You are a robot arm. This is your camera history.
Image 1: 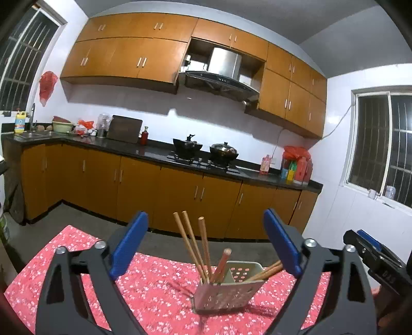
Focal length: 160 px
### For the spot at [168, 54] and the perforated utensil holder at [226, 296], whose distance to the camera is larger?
The spot at [168, 54].

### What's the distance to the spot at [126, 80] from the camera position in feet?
4.7 feet.

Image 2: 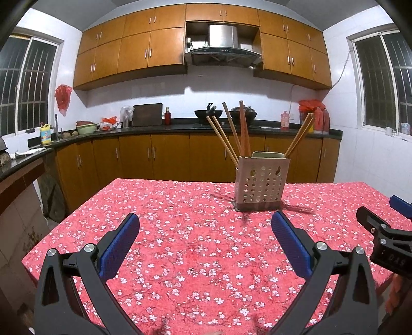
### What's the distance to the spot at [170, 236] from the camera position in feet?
1.0 feet.

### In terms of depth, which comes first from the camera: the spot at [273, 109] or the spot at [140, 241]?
The spot at [140, 241].

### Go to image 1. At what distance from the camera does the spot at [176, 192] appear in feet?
4.6 feet.

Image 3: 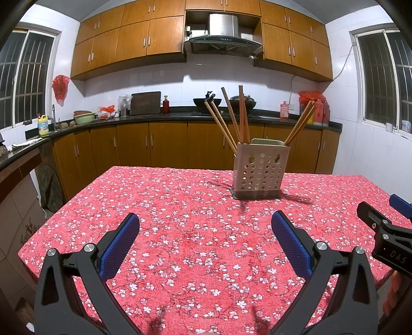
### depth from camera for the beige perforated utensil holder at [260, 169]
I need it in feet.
1.2 feet.

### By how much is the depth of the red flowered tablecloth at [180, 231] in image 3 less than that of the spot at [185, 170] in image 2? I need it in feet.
4.3 feet.

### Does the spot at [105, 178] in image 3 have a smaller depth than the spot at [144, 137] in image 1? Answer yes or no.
Yes.

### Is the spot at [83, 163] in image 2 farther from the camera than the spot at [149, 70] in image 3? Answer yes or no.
No.

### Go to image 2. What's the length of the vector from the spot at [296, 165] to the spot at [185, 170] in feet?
4.1 feet.

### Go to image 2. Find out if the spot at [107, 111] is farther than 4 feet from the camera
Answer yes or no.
Yes.

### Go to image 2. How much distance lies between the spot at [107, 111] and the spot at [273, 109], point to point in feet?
7.9 feet.

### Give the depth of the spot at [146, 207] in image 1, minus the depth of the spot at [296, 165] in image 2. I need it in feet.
-0.7 feet.

